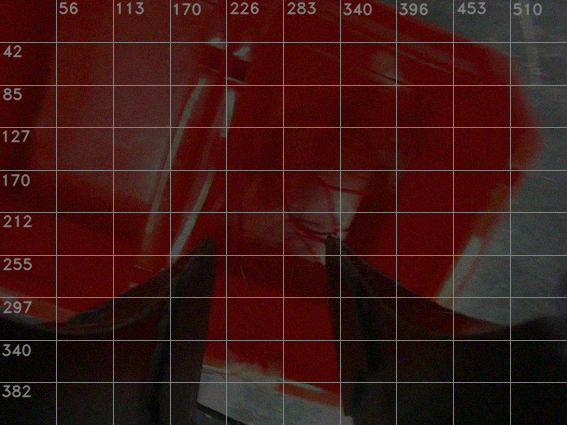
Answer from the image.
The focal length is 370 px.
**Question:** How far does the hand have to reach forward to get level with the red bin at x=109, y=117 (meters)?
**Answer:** 0.088 meters

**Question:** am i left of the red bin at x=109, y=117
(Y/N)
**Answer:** N

